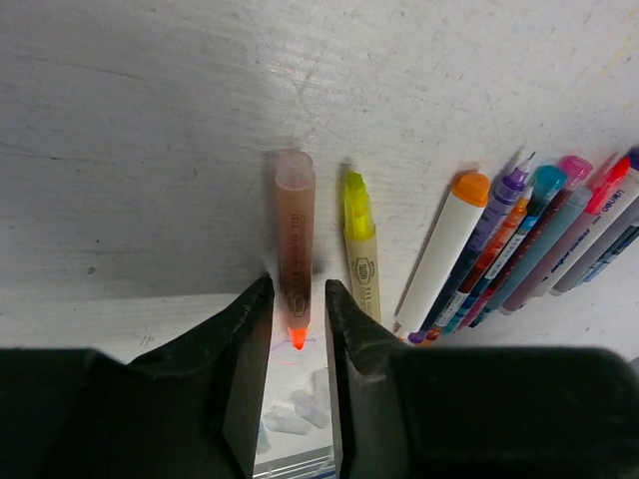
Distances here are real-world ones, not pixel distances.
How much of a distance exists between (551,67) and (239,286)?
12.5 centimetres

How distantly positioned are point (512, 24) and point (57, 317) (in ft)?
0.53

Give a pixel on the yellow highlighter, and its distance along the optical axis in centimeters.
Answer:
(358,236), 13.2 centimeters

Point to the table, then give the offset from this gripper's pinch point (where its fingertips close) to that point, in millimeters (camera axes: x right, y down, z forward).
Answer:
[130,150], offset (-39, -39, -55)

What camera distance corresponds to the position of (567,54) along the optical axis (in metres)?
0.12

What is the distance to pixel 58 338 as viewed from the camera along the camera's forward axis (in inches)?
5.29

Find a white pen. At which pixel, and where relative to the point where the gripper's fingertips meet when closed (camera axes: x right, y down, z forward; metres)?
[450,244], offset (0.060, -0.016, 0.005)

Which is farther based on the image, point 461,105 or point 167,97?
point 461,105

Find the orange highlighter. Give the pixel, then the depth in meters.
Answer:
[295,236], 0.125 meters

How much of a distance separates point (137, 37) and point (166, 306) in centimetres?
9.1

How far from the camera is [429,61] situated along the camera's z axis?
103 millimetres

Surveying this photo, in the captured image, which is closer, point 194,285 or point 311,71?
point 311,71

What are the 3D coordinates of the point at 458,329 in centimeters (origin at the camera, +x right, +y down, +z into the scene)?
(8.7, 5.1, 23.2)

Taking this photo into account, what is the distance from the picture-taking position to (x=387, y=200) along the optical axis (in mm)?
138

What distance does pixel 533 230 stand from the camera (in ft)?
0.56

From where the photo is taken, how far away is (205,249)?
0.13 metres

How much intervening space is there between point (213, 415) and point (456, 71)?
10.5 centimetres

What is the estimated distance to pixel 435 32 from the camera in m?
0.10

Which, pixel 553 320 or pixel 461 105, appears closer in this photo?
pixel 461 105

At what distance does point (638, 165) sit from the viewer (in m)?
0.16

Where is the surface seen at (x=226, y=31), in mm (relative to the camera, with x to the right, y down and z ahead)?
(-18, -45, 82)
